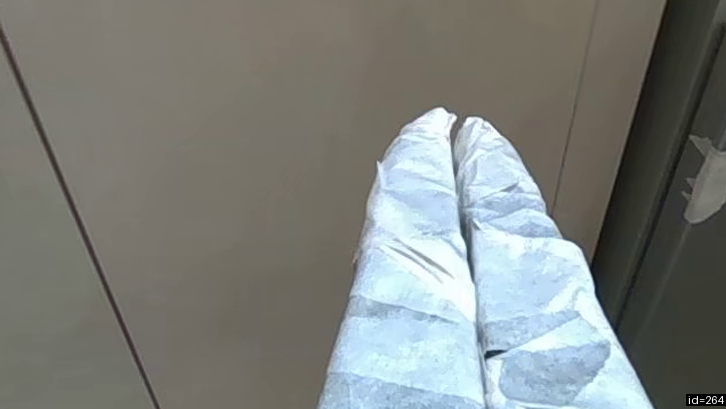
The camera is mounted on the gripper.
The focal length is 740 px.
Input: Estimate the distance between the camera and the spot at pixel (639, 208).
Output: 786 millimetres
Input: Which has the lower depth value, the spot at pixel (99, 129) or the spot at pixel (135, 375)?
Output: The spot at pixel (99, 129)
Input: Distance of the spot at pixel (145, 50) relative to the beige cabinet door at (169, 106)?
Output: 53 millimetres
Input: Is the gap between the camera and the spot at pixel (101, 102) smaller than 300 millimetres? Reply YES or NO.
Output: NO
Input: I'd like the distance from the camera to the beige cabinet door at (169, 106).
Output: 576 millimetres
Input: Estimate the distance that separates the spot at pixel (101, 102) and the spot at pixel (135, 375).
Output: 366 millimetres
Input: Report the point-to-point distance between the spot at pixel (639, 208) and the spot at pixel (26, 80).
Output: 593 millimetres
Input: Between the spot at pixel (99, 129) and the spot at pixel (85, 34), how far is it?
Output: 84 millimetres
